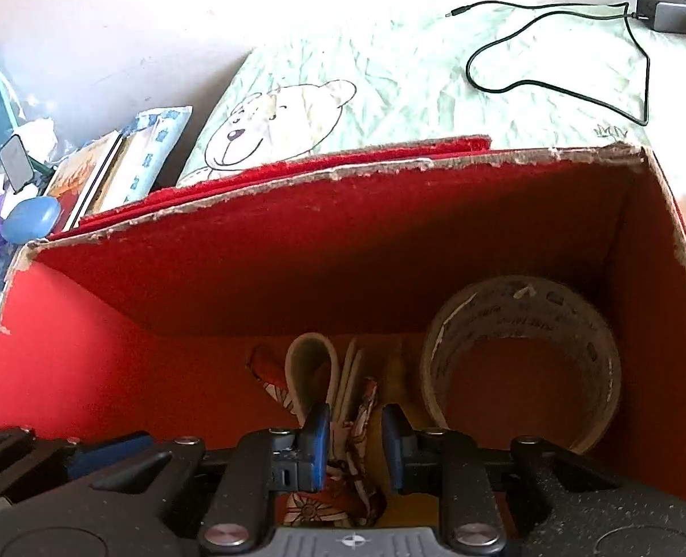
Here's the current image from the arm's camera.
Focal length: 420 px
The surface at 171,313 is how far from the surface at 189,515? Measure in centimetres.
That's roughly 19.7 centimetres.
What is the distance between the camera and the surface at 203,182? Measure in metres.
Somewhere near 0.154 metres.
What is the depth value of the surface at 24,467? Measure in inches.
Around 4.8 inches.
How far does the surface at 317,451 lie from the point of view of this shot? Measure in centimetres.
The depth is 9.2 centimetres.
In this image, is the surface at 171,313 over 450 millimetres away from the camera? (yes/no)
no
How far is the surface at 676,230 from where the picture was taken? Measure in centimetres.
That's 8.5 centimetres.
